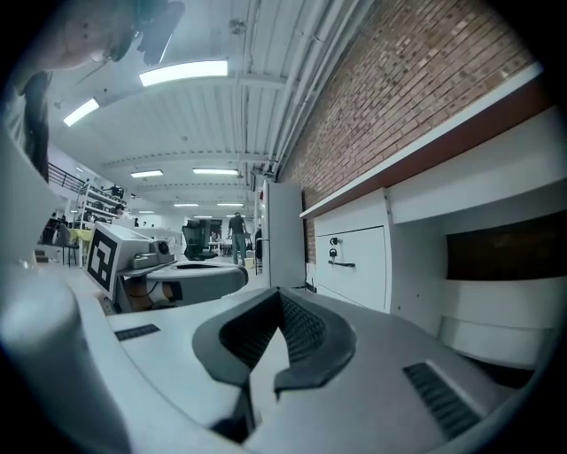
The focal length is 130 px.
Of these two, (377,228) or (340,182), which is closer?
(377,228)

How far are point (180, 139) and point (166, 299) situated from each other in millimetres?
3720

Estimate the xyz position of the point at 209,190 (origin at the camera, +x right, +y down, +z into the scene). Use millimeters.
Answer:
(-2546, -1151, 4383)

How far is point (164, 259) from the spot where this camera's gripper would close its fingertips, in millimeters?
150

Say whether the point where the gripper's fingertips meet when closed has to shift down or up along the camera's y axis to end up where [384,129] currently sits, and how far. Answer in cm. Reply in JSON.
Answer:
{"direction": "up", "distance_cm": 66.8}

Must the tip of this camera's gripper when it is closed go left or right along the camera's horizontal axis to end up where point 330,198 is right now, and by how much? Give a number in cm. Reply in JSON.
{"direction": "right", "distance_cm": 13.5}

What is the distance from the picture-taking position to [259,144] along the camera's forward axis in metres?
2.926

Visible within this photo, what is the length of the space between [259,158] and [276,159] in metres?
0.645

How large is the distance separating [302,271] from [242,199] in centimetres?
365.1

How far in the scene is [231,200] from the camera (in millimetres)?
4601

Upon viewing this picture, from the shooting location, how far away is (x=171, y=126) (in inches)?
75.65

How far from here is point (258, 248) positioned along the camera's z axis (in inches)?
110.22

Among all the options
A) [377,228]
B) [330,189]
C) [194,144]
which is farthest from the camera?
[194,144]

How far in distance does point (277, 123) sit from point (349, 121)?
1372 mm

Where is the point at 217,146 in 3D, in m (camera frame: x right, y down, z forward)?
(-1.542, -1.845, 2.830)

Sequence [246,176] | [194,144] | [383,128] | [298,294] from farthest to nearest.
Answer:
1. [246,176]
2. [194,144]
3. [383,128]
4. [298,294]

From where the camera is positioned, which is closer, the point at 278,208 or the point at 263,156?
the point at 278,208

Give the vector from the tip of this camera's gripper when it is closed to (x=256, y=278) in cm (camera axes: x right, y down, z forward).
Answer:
(-44.3, 99.4, 223.8)

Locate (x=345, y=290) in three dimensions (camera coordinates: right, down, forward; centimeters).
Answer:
(18.4, 19.4, 33.6)

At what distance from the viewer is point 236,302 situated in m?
0.074

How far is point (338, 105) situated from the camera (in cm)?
105.0

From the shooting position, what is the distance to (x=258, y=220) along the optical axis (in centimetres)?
320.6

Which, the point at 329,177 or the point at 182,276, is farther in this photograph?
the point at 329,177

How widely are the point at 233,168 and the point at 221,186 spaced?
118.2 cm

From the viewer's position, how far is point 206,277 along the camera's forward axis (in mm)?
112

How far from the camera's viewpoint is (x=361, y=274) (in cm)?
28.5

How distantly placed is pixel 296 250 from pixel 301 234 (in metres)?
0.238
